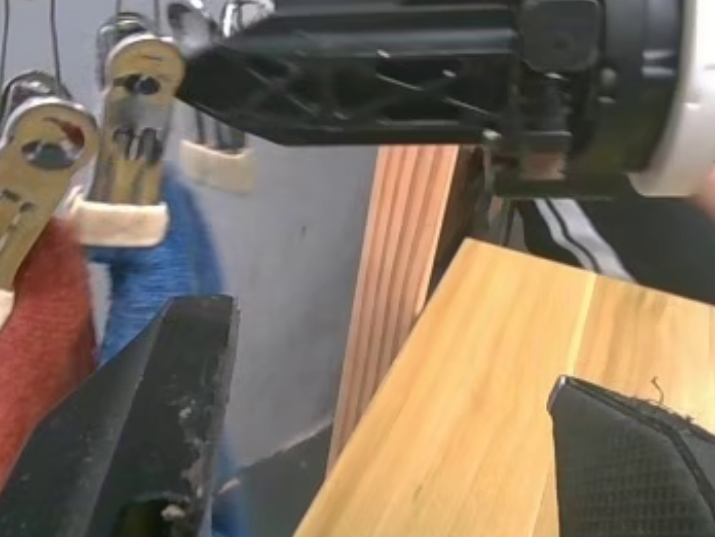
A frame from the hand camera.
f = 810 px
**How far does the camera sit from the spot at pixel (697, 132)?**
Approx. 0.156 m

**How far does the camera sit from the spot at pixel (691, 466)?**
Approx. 0.077 m

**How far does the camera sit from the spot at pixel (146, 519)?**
Approx. 0.063 m

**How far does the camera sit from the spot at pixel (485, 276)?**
Approx. 0.551 m

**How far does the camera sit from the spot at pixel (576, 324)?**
Approx. 0.478 m

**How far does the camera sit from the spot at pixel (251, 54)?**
Approx. 0.148 m

